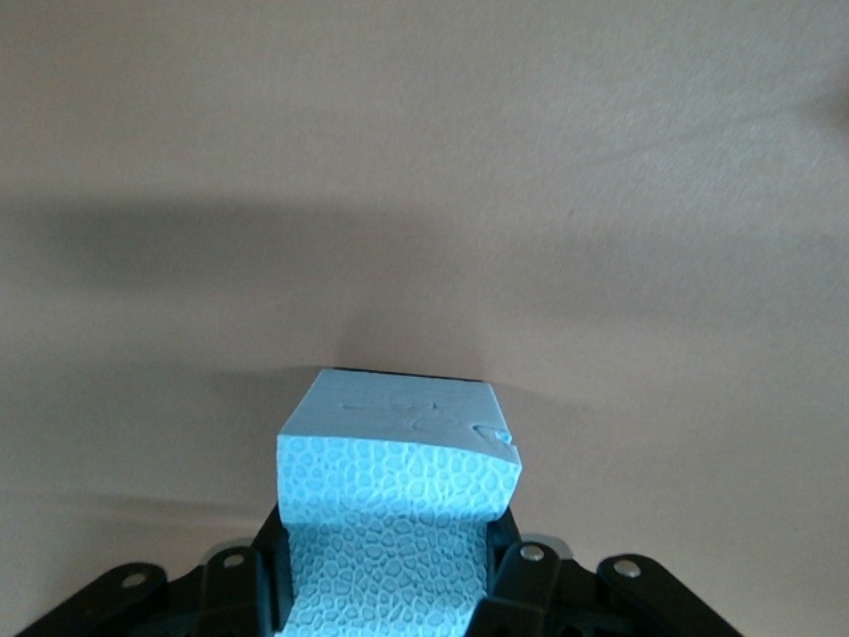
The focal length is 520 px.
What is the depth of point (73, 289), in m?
0.183
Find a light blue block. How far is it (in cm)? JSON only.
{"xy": [399, 465], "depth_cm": 12.3}
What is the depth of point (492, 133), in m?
0.165
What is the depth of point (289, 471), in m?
0.123
